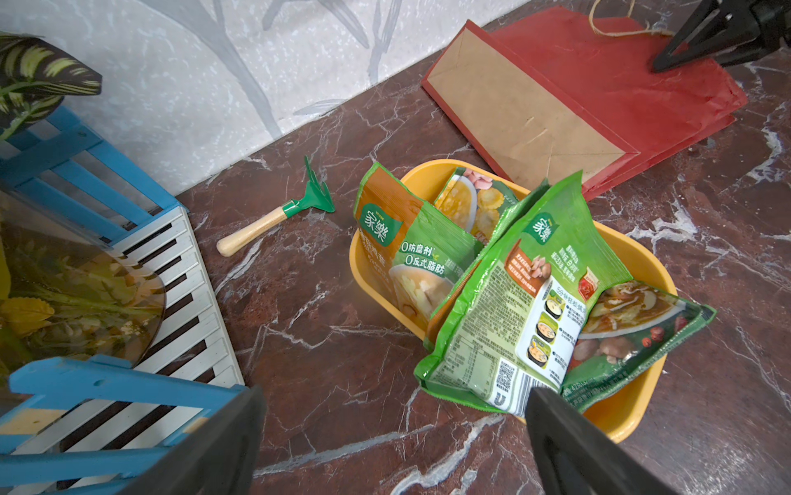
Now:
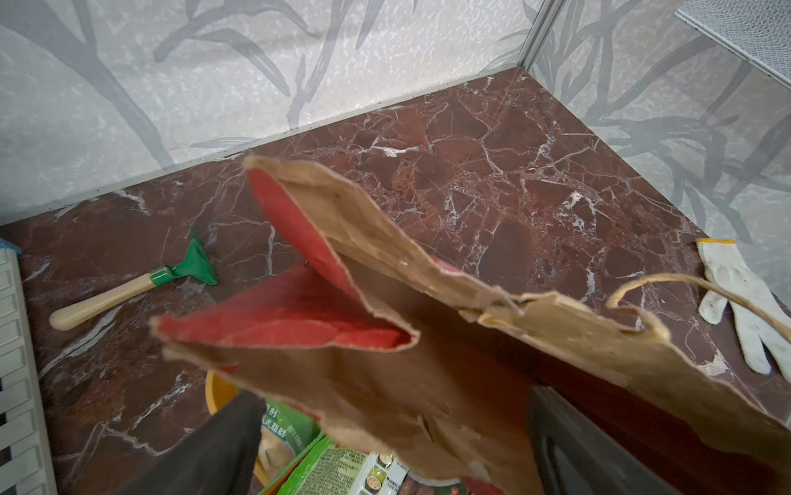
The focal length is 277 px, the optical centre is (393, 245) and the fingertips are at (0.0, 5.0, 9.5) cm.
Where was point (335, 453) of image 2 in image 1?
[502, 278]
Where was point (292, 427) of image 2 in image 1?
[450, 261]
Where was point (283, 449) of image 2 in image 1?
[443, 287]
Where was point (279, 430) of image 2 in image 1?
[437, 267]
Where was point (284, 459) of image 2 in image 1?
[444, 294]
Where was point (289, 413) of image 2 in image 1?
[445, 246]
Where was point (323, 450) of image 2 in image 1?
[492, 267]
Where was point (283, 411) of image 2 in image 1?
[438, 246]
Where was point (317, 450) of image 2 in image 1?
[485, 266]
